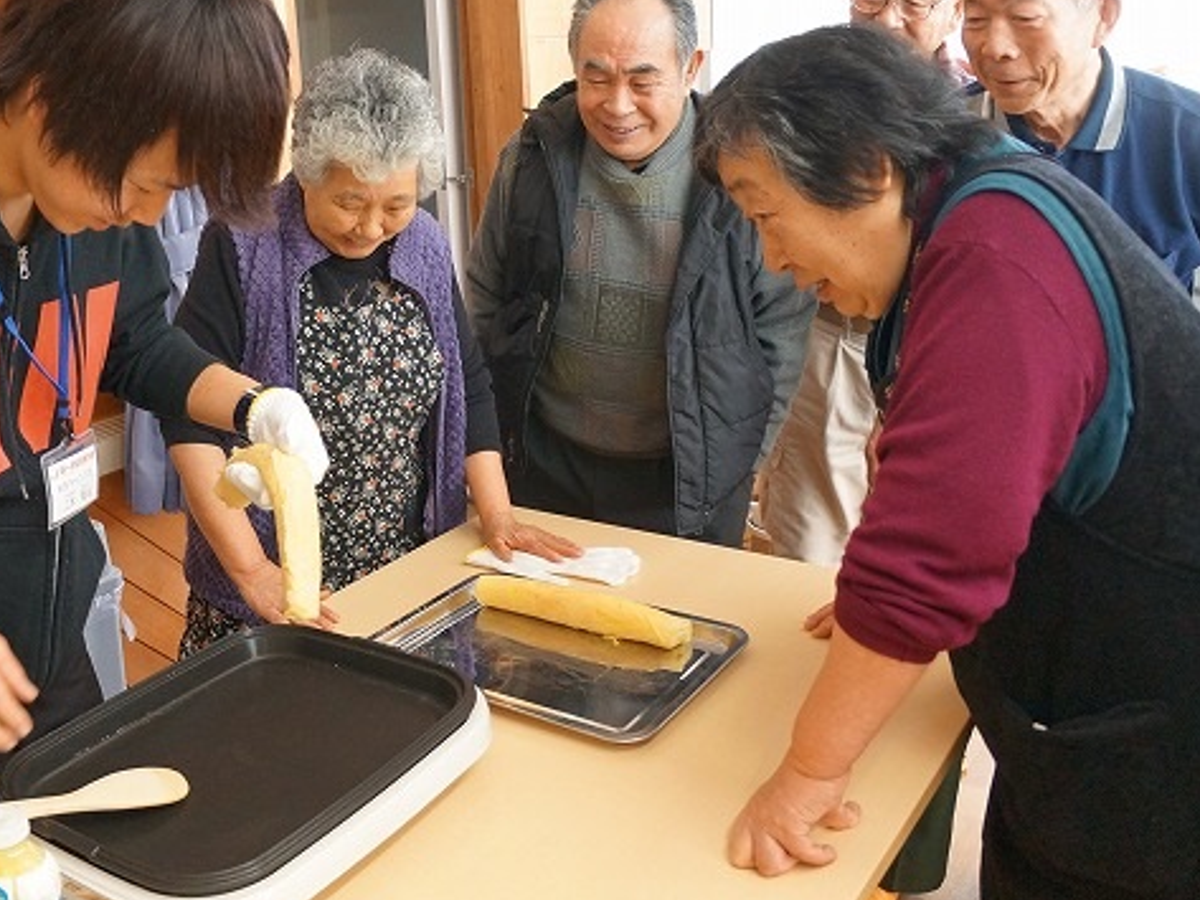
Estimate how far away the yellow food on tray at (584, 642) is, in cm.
133.0
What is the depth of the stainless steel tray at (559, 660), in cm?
129.3
